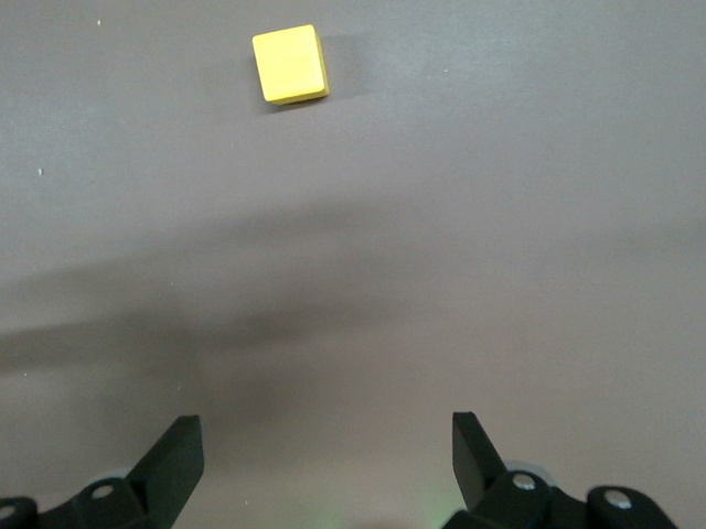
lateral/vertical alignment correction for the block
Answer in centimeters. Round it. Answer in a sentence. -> To center the block on the tool axis, the gripper moves 4 cm to the left and 20 cm up.
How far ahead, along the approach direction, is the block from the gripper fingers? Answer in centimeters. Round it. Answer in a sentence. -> Only counting the approach direction, the block is forward of the fingertip plane by 20 cm.
